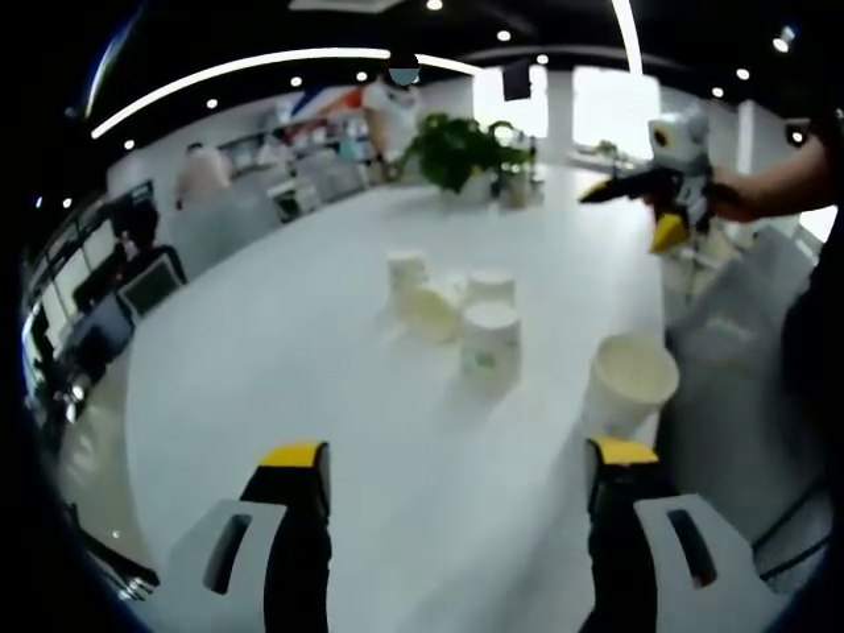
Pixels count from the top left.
1. What does the cup @ (491,342) measure across? Use a full sentence.
Side to side, the width of the cup @ (491,342) is about 5.4 centimetres.
2. Tell me how long the cup @ (491,342) is, end to end. Tell me briefly.
Tip to tip, the cup @ (491,342) measures about 7.8 centimetres.
3. Which of these two is further from the camera: the cup @ (491,342), the green plant @ (452,148)? Use a full sentence.
Out of the cup @ (491,342) and the green plant @ (452,148), the one further from the camera is the green plant.
